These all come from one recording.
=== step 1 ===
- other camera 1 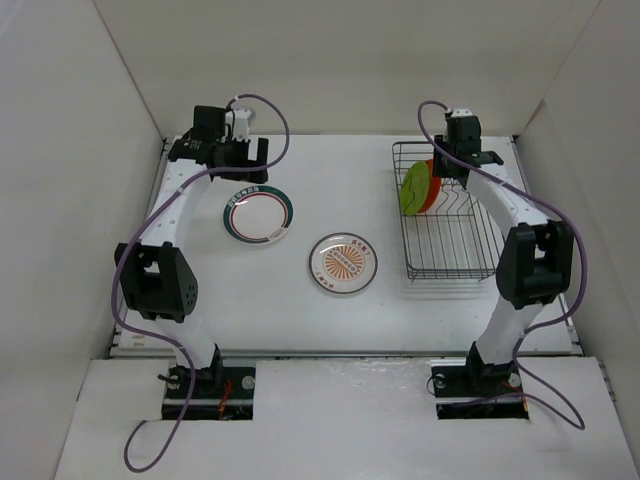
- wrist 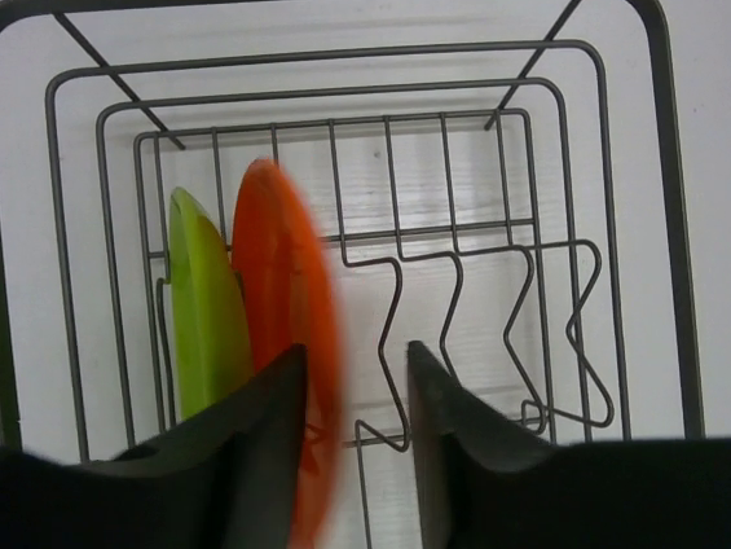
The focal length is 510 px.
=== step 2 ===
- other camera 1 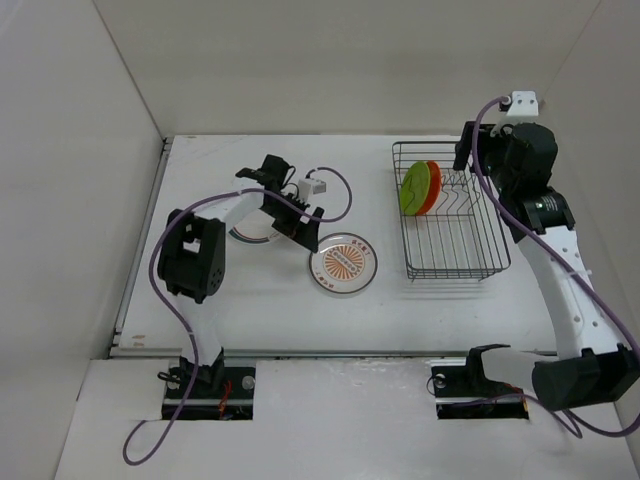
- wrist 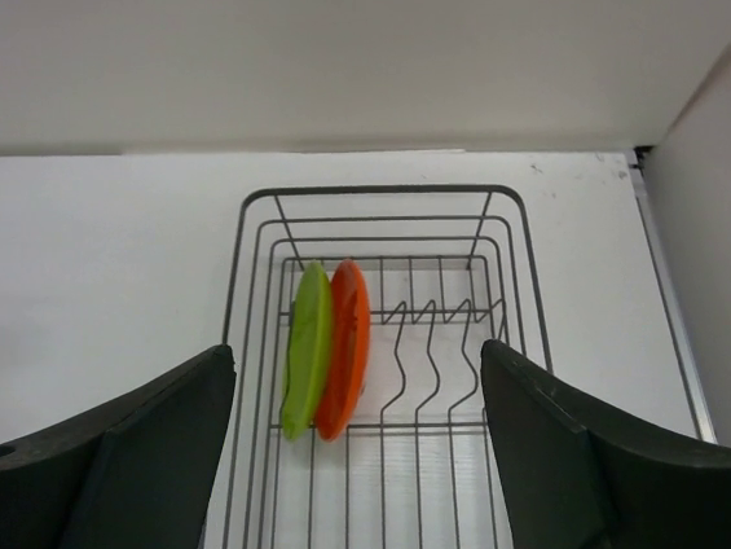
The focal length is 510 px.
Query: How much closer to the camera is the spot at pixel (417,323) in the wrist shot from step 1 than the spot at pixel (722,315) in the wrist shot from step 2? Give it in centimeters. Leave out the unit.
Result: 19.5
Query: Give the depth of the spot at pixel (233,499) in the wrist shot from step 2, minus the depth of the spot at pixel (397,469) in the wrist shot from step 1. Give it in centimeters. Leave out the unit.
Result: 15.3
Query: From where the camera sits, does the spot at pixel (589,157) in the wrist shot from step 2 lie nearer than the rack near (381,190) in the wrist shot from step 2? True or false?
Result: False.
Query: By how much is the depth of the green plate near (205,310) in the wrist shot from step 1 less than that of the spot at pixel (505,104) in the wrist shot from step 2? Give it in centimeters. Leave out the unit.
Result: 40.6
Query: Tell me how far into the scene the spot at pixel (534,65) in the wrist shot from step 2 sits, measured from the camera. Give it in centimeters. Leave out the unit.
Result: 51.2
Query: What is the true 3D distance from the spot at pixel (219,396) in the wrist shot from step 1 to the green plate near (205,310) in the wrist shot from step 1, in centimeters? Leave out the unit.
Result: 2.6
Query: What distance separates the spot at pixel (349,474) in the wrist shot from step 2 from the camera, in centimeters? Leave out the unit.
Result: 44.9
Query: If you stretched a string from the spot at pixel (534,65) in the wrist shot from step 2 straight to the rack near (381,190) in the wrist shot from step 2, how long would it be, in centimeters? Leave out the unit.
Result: 21.4
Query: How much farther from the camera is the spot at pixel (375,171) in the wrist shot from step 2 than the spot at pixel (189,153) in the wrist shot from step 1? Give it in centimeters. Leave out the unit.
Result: 31.6
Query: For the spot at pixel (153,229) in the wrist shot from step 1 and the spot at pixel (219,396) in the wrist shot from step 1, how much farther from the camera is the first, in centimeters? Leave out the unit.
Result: 13.4
